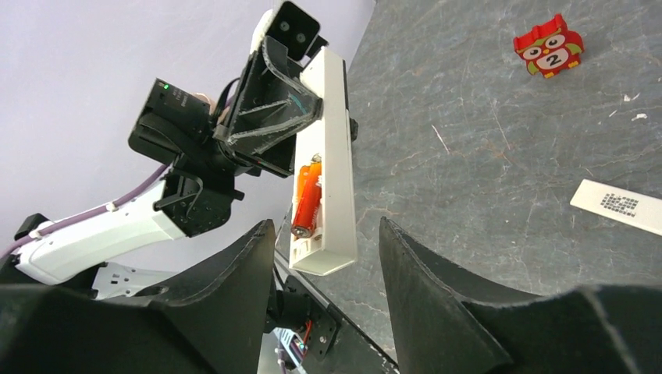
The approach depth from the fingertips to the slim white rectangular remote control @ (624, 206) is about 9.5 cm.
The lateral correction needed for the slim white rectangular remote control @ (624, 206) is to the right.
